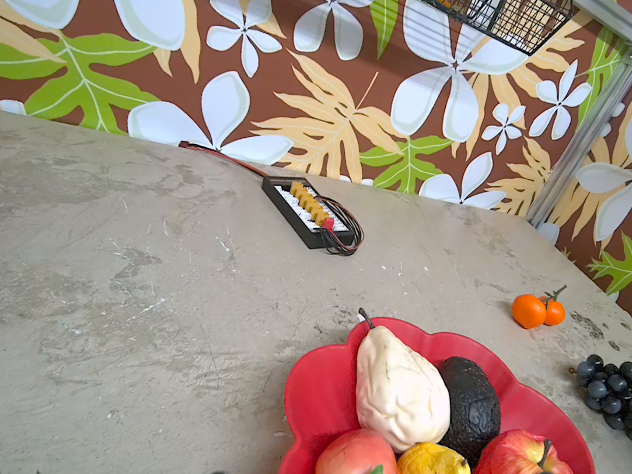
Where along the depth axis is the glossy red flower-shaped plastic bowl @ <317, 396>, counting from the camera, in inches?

About 10.8 inches from the camera.

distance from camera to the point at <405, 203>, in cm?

Approximately 70.3 centimeters.

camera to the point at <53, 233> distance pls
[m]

It's about 0.391 meters away.

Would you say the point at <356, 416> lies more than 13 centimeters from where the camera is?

yes

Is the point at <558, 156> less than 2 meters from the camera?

yes

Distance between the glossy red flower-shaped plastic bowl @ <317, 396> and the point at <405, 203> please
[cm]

roughly 48.6 centimeters

